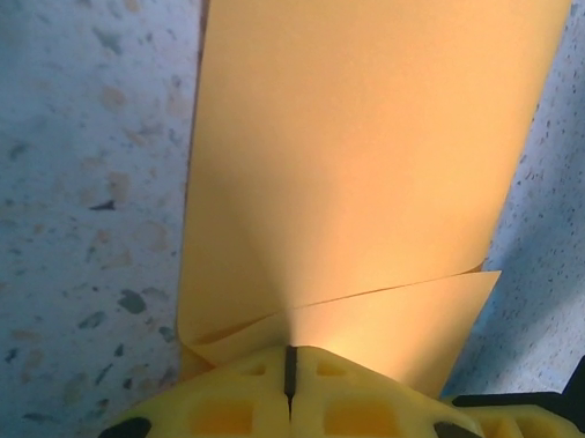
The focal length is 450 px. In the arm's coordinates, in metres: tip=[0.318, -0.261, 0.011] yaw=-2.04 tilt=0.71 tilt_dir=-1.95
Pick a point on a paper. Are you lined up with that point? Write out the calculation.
Paper: pixel (377, 126)
Spot straight below the gripper: (282, 363)
Offset right in the picture ≈ 0.023 m
Offset up in the picture ≈ 0.047 m
Picture right, in the arm's axes = (cos(yaw), sin(yaw)) = (cos(-2.04), sin(-2.04)) = (-0.452, -0.892)
Picture up, in the arm's axes = (-sin(yaw), cos(yaw)) = (0.892, -0.452)
Move = offset right × picture right + offset up × picture up = 0.023 × (-0.452, -0.892) + 0.047 × (0.892, -0.452) = (0.032, -0.042) m
Goal = tip + move = (0.318, -0.261) + (0.032, -0.042) = (0.350, -0.303) m
Length of the move = √(0.032² + (-0.042)²) = 0.053 m
Lined up (within 0.02 m)? 0.053 ≥ 0.02, so no
